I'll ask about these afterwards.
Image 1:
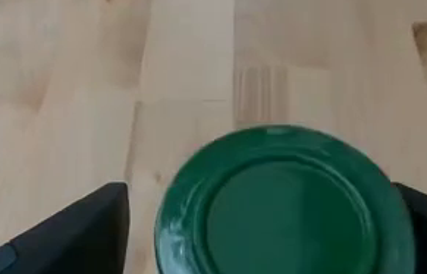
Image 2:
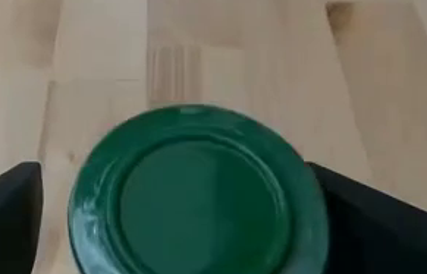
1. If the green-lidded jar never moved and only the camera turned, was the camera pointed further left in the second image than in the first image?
No.
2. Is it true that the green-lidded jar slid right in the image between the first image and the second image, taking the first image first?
No.
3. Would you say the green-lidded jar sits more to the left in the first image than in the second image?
No.
